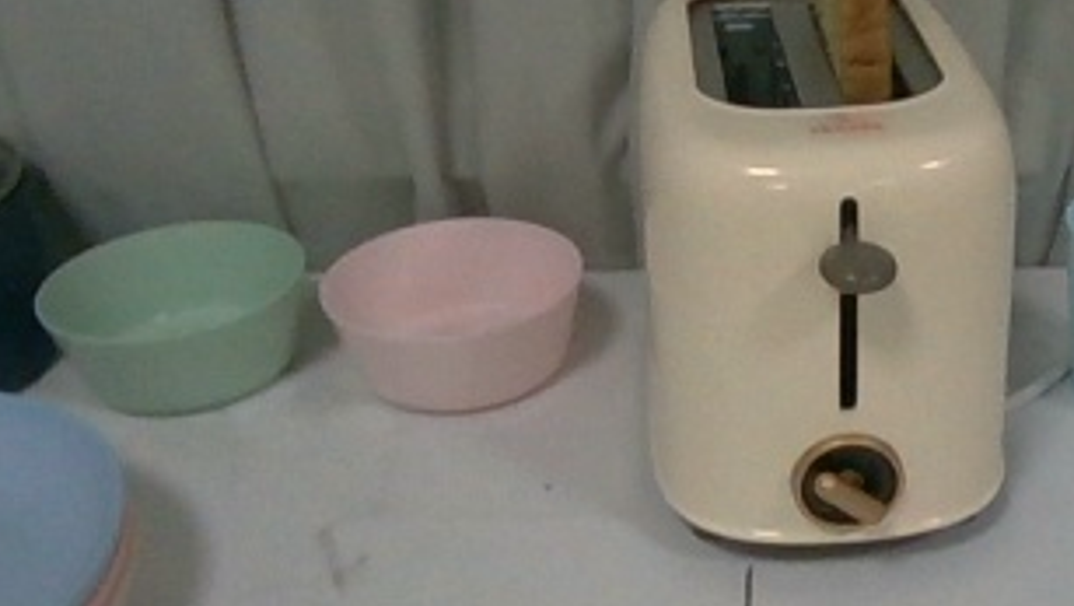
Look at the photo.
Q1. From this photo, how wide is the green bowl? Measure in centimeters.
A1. 11.5 cm

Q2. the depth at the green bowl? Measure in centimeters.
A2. 67.4 cm

